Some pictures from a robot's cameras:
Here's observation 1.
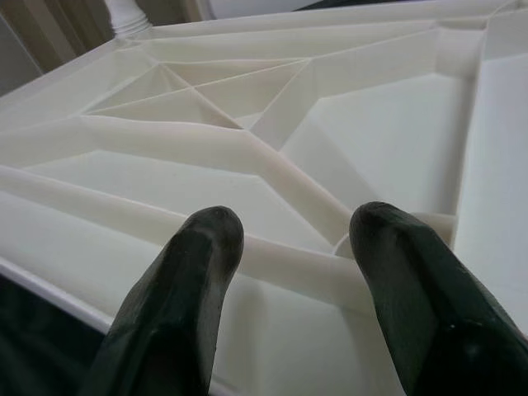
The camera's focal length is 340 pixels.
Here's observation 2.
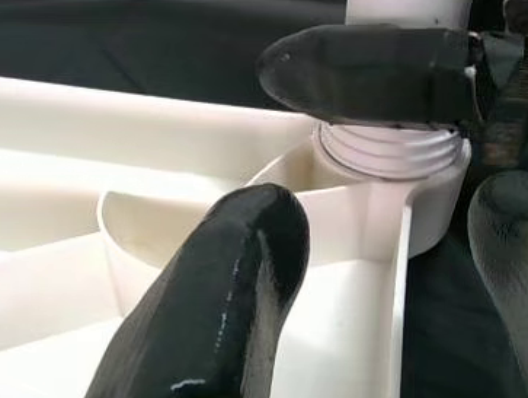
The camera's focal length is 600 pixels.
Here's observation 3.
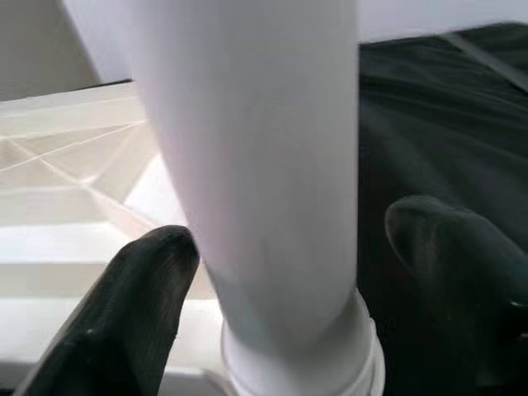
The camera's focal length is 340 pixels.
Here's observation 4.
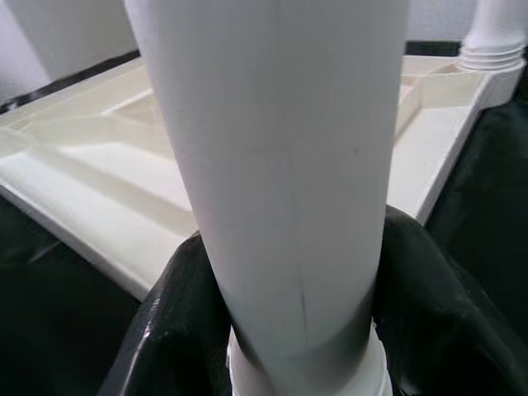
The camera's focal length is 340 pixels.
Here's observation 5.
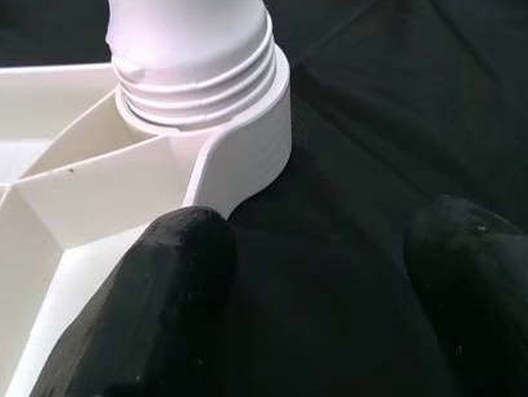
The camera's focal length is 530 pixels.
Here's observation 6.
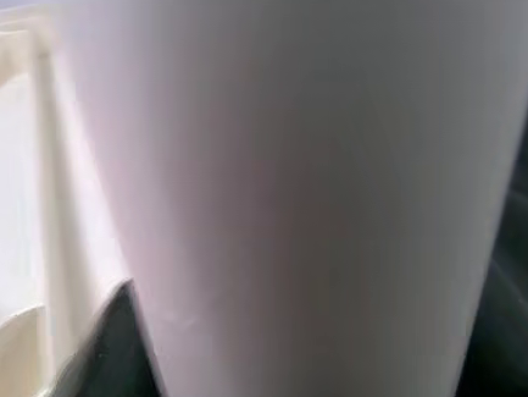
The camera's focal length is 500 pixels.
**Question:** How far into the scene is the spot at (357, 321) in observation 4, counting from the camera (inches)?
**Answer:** 2.6

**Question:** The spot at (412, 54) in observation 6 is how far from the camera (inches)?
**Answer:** 1.7

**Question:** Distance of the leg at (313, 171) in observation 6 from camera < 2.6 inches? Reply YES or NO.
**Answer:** YES.

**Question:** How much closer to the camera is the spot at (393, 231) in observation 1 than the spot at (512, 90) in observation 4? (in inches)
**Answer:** 10.9

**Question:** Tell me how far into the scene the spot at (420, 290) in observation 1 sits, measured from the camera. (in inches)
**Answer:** 2.5

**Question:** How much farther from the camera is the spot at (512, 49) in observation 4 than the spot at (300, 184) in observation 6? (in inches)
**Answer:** 11.5

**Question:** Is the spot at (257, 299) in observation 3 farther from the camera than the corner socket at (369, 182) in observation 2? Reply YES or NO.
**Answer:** NO.

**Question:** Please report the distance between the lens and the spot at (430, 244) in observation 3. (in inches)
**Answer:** 3.0

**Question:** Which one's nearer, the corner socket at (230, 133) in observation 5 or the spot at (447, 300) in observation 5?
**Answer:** spot at (447, 300) in observation 5

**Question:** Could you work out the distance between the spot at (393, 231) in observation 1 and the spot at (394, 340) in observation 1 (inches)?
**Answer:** 1.0

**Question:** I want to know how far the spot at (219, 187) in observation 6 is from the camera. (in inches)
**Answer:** 1.9

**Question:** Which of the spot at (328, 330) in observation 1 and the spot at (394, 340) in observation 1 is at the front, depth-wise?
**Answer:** spot at (394, 340) in observation 1

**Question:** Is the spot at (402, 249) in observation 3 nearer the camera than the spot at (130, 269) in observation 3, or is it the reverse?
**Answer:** spot at (130, 269) in observation 3

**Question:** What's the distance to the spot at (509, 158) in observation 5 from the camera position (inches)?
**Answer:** 6.4

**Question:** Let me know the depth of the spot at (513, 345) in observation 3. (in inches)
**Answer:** 2.3

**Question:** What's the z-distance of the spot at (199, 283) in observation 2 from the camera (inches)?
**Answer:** 2.6

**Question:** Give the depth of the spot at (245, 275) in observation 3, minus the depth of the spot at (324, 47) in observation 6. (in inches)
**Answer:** 0.9

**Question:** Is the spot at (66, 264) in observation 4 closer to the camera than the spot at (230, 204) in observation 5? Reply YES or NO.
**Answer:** NO.

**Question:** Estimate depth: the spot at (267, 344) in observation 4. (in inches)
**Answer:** 2.6

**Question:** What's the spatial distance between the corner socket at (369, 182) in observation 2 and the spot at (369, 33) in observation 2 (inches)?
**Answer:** 2.1

